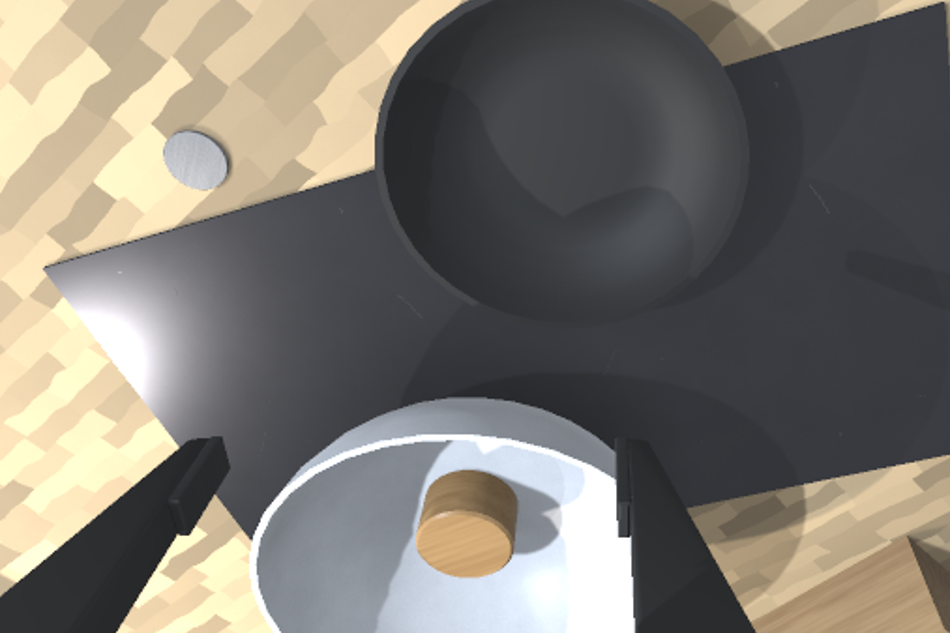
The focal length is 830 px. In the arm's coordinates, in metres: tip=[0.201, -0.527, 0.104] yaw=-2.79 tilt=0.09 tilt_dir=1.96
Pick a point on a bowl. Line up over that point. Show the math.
Bowl: pixel (431, 622)
Spot straight below the gripper: (508, 108)
Gap right in the picture: about -0.053 m
Gap up in the picture: about -0.266 m
Picture right, in the arm's axes = (cos(yaw), sin(yaw)) = (cos(-2.79), sin(-2.79)) = (-0.939, -0.344)
Picture up, in the arm's axes = (-sin(yaw), cos(yaw)) = (0.344, -0.939)
Move = gap right * picture right + gap up * picture up = -0.053 * (-0.939, -0.344) + (-0.266) * (0.344, -0.939) = (-0.042, 0.268) m
New position = tip + move = (0.201, -0.527) + (-0.042, 0.268) = (0.159, -0.259) m
Distance to move = sqrt((-0.042)^2 + 0.268^2) = 0.271 m
Lined up already (within 0.02 m)? 0.271 >= 0.02, so no
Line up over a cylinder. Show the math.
Cylinder: pixel (467, 525)
Spot straight below the gripper: (508, 108)
Gap right in the picture: about -0.028 m
Gap up in the picture: about -0.191 m
Picture right, in the arm's axes = (cos(yaw), sin(yaw)) = (cos(-2.79), sin(-2.79)) = (-0.939, -0.344)
Picture up, in the arm's axes = (-sin(yaw), cos(yaw)) = (0.344, -0.939)
Move = gap right * picture right + gap up * picture up = -0.028 * (-0.939, -0.344) + (-0.191) * (0.344, -0.939) = (-0.039, 0.189) m
New position = tip + move = (0.201, -0.527) + (-0.039, 0.189) = (0.162, -0.338) m
Distance to move = sqrt((-0.039)^2 + 0.189^2) = 0.193 m
Lined up already (within 0.02 m)? 0.193 >= 0.02, so no
